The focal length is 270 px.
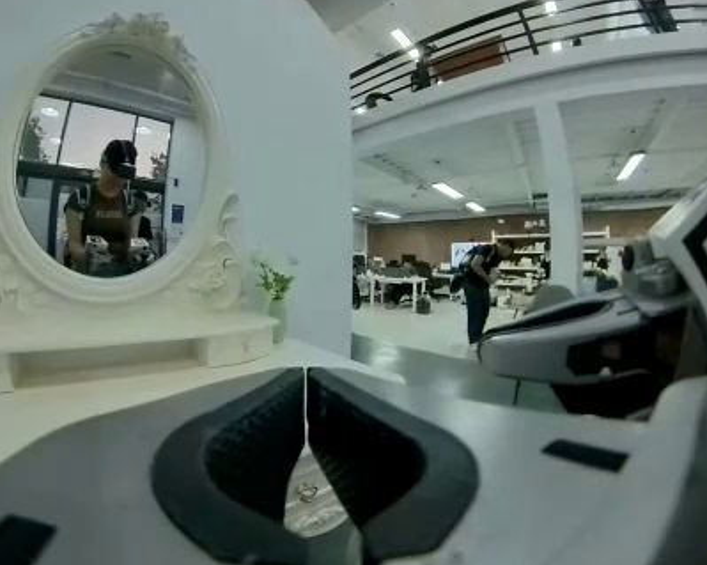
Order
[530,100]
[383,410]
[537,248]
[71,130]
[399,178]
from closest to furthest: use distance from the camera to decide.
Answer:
[383,410] < [71,130] < [530,100] < [399,178] < [537,248]

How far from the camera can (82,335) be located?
12.96 inches

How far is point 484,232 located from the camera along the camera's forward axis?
5.577 meters

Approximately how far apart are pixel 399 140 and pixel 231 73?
2.741m

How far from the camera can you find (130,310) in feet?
1.476

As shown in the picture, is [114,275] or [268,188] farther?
[268,188]

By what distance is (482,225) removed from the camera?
5569 millimetres

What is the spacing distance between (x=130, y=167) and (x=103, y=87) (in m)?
0.210

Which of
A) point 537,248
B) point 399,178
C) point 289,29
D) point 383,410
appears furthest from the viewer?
point 537,248

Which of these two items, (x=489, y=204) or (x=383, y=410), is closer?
(x=383, y=410)

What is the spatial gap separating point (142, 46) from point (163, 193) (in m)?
0.387

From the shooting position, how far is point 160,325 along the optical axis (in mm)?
472

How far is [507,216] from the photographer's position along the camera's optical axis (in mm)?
5501

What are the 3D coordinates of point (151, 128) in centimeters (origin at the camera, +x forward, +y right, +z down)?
(44.6, -47.4, -35.8)

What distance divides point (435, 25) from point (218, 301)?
5572mm

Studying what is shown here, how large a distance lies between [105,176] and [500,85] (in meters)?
3.055

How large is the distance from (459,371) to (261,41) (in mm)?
2913

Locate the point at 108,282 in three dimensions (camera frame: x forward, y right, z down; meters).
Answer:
(0.410, -0.494, 0.022)

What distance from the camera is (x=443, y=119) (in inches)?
97.29

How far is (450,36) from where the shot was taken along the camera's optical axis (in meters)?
2.505

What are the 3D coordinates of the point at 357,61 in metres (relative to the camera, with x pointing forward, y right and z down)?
(4.259, 0.262, -4.391)

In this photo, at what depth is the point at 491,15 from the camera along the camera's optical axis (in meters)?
2.074

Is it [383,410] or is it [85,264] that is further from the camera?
[85,264]
